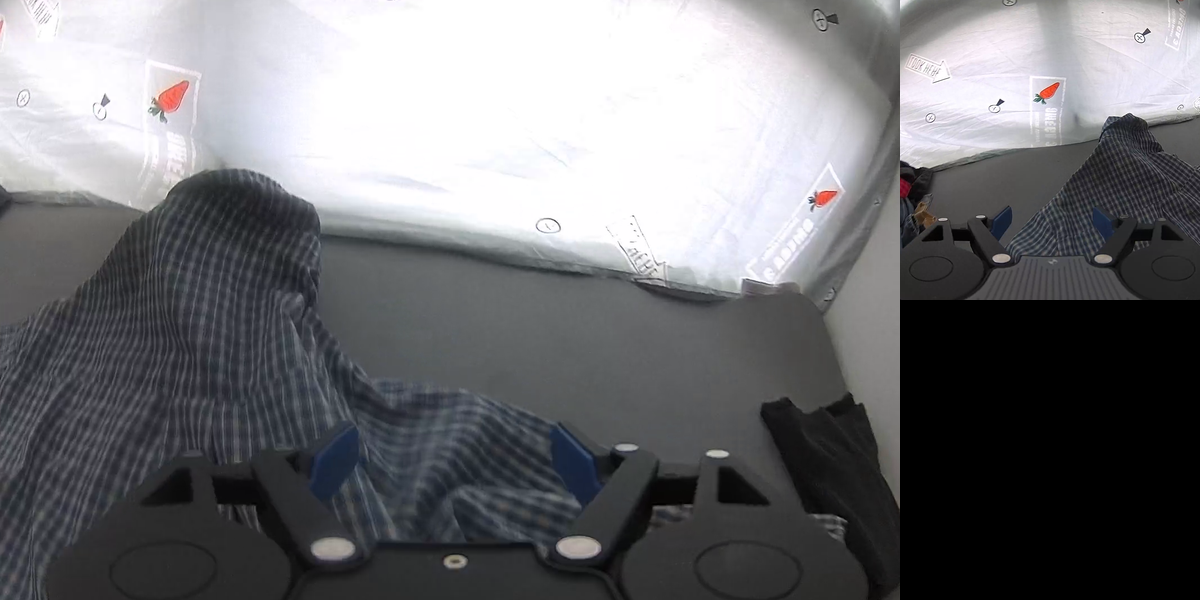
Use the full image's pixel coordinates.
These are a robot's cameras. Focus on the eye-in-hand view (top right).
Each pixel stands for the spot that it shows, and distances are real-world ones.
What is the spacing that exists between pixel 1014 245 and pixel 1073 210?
4.51 inches

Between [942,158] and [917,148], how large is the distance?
4.29 inches

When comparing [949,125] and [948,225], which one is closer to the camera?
[948,225]

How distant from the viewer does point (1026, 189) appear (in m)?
0.34

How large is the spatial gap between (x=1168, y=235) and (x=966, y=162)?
1.627 ft

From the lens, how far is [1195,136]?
0.37 metres

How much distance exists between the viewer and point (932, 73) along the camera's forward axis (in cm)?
33.7

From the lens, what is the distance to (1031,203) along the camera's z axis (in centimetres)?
30.6

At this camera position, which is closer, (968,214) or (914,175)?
(968,214)

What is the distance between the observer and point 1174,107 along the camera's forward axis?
0.47 meters

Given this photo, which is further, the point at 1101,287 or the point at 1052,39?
the point at 1052,39

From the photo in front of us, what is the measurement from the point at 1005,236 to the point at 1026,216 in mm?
53

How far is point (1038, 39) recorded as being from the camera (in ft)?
1.09

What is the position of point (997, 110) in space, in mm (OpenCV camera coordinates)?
(-136, -106, 431)

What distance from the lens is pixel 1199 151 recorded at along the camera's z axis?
1.049 feet

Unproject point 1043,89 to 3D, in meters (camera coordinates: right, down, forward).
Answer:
(-0.016, -0.150, 0.408)

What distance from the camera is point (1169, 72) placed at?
38.4 cm
